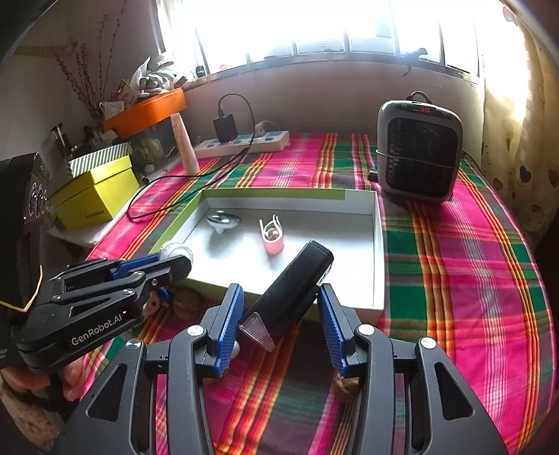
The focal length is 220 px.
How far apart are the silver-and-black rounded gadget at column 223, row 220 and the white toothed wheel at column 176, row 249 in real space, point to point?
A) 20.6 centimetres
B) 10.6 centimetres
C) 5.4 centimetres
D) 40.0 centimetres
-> B
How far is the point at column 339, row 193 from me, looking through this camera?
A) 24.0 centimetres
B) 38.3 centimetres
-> A
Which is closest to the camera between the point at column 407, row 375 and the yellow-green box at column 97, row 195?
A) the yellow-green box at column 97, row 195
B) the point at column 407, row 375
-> B
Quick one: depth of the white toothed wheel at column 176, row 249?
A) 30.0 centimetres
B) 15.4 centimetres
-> B
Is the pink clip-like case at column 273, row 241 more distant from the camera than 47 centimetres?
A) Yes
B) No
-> B
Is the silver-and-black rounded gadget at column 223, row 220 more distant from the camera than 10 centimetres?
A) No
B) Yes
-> B
